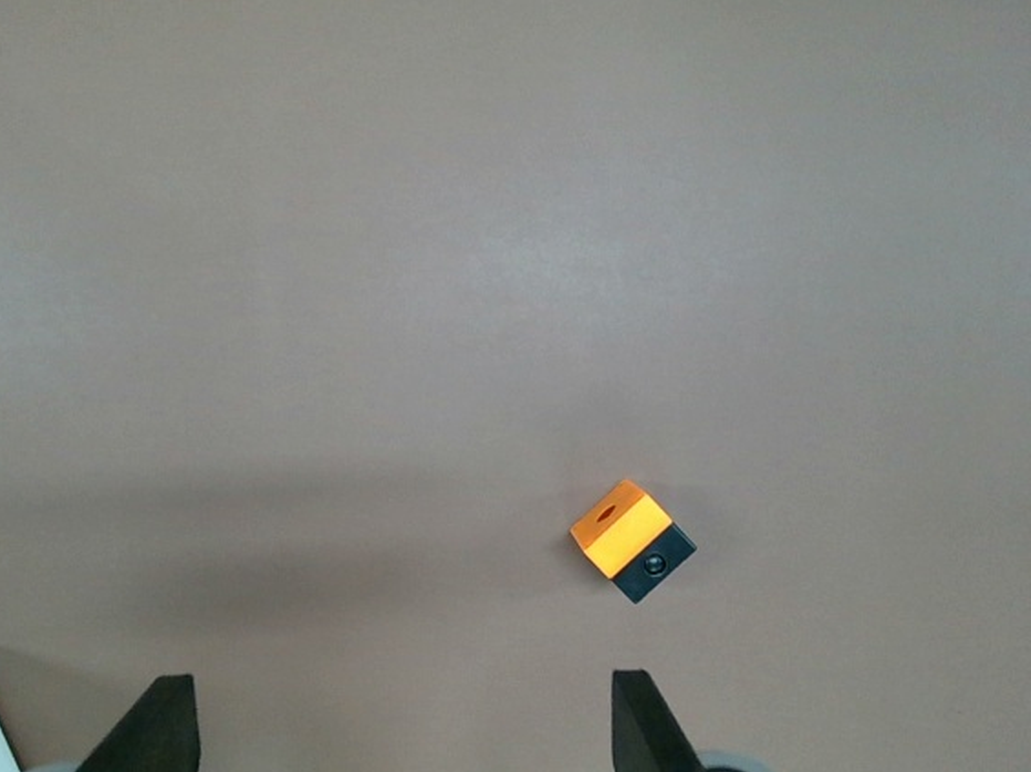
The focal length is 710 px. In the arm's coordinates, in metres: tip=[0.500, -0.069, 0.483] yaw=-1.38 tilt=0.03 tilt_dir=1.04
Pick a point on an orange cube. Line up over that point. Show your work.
Orange cube: at (621, 528)
Where the gripper would land: (448, 439)
Offset right in the image ~ 0.143 m
Offset up in the image ~ -0.067 m
Image right, in the arm's axes = (cos(yaw), sin(yaw)) = (cos(-1.38), sin(-1.38)) = (0.190, -0.982)
Image up, in the arm's axes = (-sin(yaw), cos(yaw)) = (0.982, 0.190)
Move = offset right * image right + offset up * image up = 0.143 * (0.190, -0.982) + (-0.067) * (0.982, 0.190) = (-0.039, -0.153) m
New position = tip + move = (0.500, -0.069) + (-0.039, -0.153) = (0.461, -0.222) m
Distance to move = sqrt((-0.039)**2 + (-0.153)**2) = 0.158 m
Already lined up (within 0.02 m)? 0.158 >= 0.02, so no
